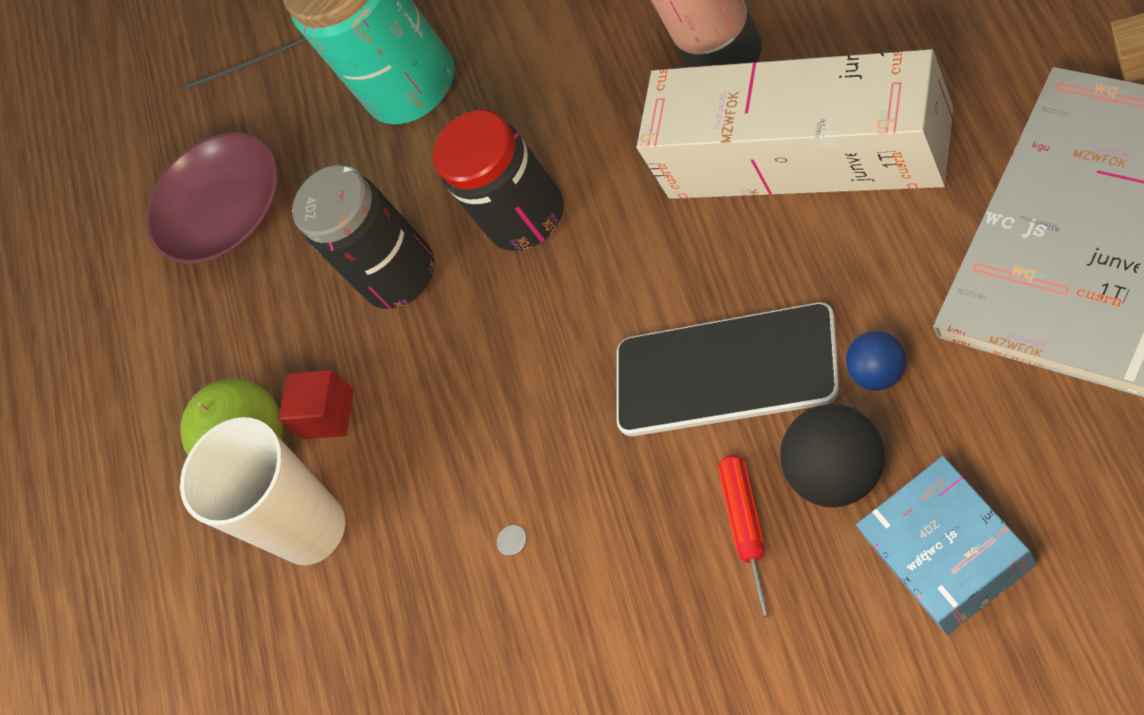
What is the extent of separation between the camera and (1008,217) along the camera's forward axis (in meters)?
1.18

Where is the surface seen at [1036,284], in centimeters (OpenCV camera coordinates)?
(30.3, -4.8, 115.1)

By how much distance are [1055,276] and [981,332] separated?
0.06 metres

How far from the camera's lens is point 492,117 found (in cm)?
127.5

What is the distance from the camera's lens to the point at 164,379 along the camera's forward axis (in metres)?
1.43

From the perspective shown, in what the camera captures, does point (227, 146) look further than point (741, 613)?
Yes

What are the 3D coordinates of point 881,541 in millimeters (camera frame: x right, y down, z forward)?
(194, 115, 1101)

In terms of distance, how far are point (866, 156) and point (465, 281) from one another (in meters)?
0.33

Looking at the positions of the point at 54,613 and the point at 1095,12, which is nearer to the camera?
the point at 1095,12

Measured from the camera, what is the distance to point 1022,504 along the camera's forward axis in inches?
43.58

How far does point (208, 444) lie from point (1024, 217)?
1.908 feet

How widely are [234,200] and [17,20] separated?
1.279ft

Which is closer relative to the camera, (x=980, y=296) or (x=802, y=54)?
(x=980, y=296)

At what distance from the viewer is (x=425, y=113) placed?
56.58 inches

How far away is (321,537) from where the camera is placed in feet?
4.16

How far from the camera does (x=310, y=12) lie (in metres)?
1.33

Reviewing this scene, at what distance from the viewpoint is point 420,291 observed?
135.5 cm

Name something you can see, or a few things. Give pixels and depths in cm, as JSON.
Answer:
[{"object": "bowl", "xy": [211, 197], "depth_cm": 149.1}, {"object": "jar", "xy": [498, 180], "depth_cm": 126.8}]
